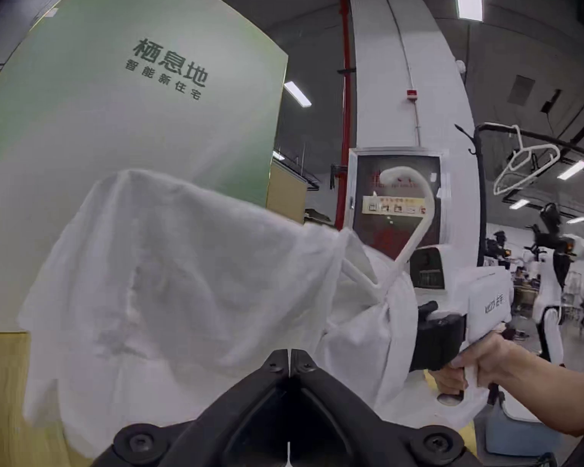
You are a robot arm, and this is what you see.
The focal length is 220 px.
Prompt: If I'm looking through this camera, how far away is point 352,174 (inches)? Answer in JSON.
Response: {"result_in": 55.7}

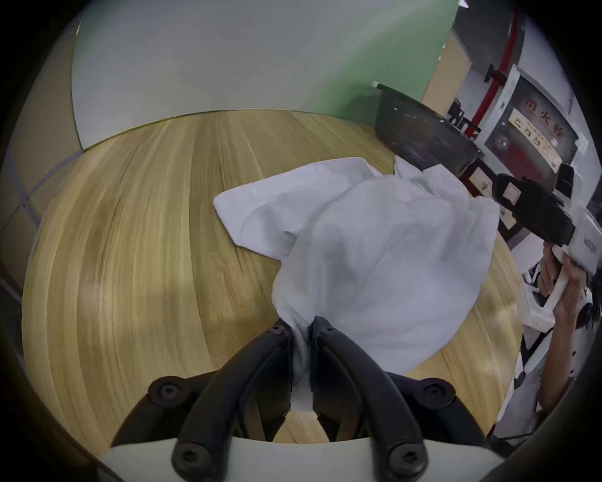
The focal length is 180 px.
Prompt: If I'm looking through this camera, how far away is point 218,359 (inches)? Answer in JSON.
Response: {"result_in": 3.8}

